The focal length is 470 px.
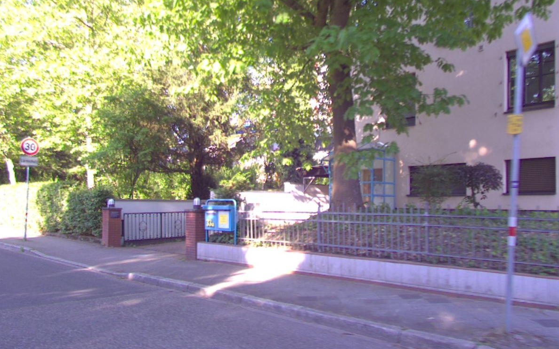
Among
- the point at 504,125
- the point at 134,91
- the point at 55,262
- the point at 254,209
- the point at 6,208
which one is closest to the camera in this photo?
the point at 254,209

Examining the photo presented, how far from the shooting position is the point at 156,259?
11700 mm

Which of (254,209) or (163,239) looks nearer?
(254,209)

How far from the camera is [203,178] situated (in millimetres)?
20626

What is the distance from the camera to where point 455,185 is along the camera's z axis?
41.0 ft

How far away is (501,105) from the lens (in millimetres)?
14106

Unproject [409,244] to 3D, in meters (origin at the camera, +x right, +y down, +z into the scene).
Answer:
(2.34, 1.24, 8.36)

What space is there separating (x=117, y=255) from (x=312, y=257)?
6.34m

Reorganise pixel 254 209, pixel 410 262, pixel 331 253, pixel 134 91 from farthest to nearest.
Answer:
pixel 134 91, pixel 254 209, pixel 331 253, pixel 410 262

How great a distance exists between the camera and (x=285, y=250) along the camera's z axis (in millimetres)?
9209

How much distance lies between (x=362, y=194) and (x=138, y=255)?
6065mm

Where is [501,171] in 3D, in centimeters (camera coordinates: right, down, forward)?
(574, -6, 1200)

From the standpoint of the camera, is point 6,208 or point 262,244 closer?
point 262,244

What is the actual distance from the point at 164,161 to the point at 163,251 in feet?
20.5

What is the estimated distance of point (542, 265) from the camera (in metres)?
6.15

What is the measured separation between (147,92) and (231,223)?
7510 millimetres

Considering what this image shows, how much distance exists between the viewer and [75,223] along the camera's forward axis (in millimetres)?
16643

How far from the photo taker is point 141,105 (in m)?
15.8

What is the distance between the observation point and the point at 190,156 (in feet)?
61.8

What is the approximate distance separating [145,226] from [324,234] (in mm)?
8433

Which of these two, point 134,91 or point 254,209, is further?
point 134,91

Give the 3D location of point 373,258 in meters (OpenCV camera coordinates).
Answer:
(1.57, 1.37, 7.77)

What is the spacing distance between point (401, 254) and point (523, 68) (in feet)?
12.4
